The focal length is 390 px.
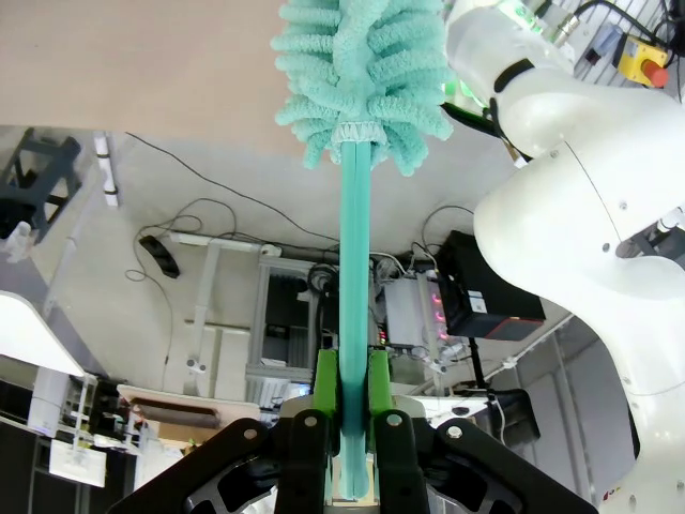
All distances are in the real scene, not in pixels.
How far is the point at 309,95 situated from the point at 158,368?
155.40 inches

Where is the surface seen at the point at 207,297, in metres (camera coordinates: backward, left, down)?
(-1.735, 0.657, 0.155)

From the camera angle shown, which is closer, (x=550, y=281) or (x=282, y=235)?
(x=550, y=281)

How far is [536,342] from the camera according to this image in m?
3.201

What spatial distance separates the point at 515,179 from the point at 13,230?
5.471 ft

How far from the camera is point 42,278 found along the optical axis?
2165 mm

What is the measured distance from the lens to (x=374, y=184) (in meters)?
1.681

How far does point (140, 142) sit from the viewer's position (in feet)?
4.723

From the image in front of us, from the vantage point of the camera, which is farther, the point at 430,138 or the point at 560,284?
the point at 430,138

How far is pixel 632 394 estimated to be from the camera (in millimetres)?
299

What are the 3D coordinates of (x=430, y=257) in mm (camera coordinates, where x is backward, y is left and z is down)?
(-2086, -453, -35)

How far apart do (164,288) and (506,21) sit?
2410mm

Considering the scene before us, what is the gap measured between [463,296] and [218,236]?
126.1cm

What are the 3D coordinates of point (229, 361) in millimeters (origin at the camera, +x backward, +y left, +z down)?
(-2923, 935, 773)

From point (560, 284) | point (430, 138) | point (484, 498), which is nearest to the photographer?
point (484, 498)

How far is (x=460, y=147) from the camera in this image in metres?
1.521

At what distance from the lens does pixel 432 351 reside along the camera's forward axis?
191.5 cm

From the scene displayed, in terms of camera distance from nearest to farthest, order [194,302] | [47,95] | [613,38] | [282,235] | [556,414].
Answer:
[47,95] < [613,38] < [282,235] < [194,302] < [556,414]

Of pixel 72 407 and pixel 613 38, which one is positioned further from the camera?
pixel 72 407

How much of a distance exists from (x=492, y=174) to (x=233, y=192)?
1.176 m

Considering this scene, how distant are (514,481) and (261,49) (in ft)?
1.496

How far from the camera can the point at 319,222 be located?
187.9 centimetres

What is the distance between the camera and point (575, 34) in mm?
473
